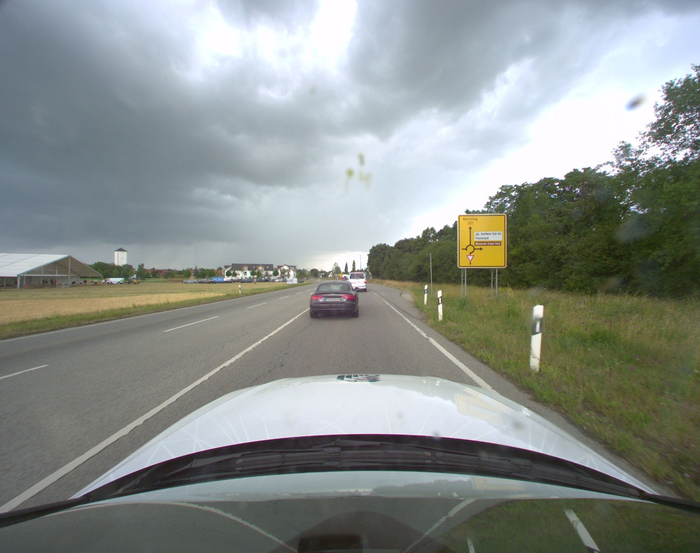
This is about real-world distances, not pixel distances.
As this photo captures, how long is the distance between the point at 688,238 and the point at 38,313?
88.4 ft

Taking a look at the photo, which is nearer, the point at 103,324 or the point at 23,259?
the point at 103,324

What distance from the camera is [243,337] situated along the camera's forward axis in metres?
6.89

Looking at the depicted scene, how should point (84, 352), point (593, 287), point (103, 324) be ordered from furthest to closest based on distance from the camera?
point (593, 287) → point (103, 324) → point (84, 352)

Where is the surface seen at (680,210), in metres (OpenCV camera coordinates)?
(10.96, -2.15, 8.80)

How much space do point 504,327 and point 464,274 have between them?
20.9 metres

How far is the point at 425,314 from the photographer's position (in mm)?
10218

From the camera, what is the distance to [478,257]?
14348 millimetres

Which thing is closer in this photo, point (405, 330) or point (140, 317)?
point (405, 330)

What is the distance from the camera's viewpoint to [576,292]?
14.3 metres

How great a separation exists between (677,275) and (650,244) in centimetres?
203

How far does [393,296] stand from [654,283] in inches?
505

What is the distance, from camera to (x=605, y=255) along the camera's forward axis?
1388 cm

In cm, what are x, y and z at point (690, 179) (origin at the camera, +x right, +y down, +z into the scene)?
(1064, -297, 829)

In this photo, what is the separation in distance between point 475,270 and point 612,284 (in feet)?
41.6

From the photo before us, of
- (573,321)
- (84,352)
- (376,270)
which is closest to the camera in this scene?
(84,352)

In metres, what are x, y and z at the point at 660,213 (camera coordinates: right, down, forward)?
(11.76, -2.33, 10.08)

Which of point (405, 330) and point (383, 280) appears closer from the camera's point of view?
point (405, 330)

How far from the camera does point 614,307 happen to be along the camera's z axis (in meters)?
8.89

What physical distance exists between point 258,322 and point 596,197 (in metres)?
20.8

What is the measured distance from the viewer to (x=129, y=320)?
10.5 meters

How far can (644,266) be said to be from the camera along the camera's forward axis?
1363 centimetres

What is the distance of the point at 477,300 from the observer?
12.4m
